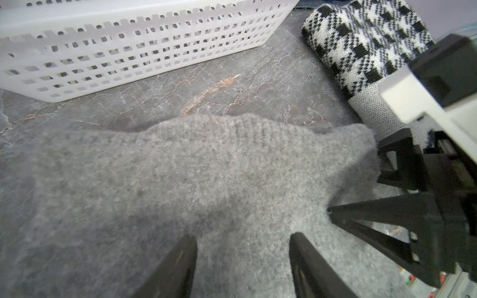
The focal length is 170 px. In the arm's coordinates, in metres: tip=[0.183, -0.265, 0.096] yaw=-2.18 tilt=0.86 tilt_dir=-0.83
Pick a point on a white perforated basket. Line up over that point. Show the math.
White perforated basket: pixel (129, 51)
Where the gripper would land: (220, 229)
Offset right in the image ≈ -0.092 m
Offset up in the image ≈ 0.139 m
Image right, in the arm's axes = (cos(yaw), sin(yaw)) = (cos(-2.18), sin(-2.18)) = (-0.572, -0.820)
Image up, in the arm's axes = (-sin(yaw), cos(yaw)) = (0.820, -0.572)
Move = offset right × image right + offset up × image up = -0.092 × (-0.572, -0.820) + 0.139 × (0.820, -0.572) = (0.167, -0.004) m
Goal = tip + move = (0.183, -0.265) + (0.167, -0.004) = (0.350, -0.269) m
Distance to move = √(0.167² + (-0.004)²) = 0.167 m
Lined up before the move (within 0.02 m)? 0.167 ≥ 0.02, so no
